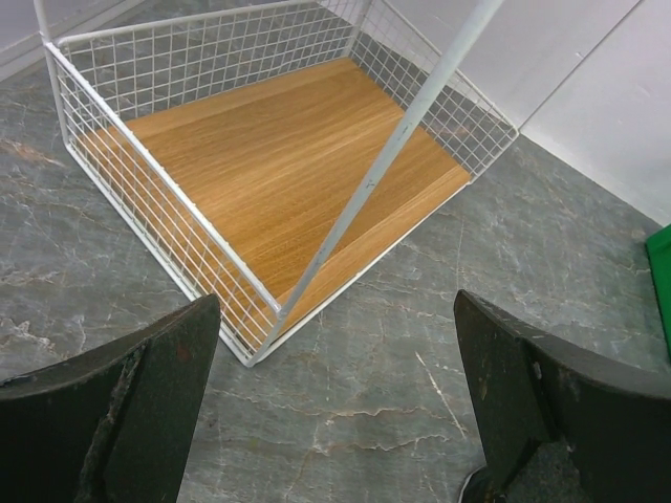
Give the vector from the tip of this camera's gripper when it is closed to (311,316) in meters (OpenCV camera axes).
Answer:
(-0.019, 0.026, 0.137)

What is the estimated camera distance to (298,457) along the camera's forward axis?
237mm

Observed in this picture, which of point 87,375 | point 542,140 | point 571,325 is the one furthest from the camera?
point 542,140

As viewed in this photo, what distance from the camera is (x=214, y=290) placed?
264 mm

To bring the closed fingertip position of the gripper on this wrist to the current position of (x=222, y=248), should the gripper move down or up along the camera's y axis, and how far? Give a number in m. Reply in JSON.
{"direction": "up", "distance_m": 0.020}

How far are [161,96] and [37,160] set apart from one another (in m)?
0.109

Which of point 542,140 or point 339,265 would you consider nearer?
point 339,265

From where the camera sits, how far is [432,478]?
261 mm

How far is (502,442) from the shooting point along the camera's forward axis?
106mm

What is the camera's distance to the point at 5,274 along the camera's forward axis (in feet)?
0.743

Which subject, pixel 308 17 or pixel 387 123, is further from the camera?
pixel 308 17

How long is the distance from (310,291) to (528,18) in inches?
16.40

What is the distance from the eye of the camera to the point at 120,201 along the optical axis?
10.68 inches

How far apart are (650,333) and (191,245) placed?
462 millimetres

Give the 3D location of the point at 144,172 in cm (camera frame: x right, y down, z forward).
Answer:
(-12.4, -5.1, 25.7)

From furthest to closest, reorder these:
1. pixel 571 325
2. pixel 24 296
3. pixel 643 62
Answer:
pixel 643 62 > pixel 571 325 > pixel 24 296

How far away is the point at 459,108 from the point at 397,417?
0.388 meters

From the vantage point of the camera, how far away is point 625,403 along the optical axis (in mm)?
61

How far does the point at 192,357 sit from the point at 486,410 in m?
0.087

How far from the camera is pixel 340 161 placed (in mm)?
357

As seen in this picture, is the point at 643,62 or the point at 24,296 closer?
the point at 24,296

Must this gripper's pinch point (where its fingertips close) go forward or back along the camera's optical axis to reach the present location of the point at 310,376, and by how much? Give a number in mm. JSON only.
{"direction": "forward", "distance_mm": 115}

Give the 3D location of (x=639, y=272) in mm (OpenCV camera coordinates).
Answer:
(351, 24, 478)

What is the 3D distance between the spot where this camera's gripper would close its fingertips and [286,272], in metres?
0.138

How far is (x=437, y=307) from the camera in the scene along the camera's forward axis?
13.14 inches

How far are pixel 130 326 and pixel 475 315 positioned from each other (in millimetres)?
200

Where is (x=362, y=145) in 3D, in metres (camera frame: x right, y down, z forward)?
(0.019, -0.100, 0.380)
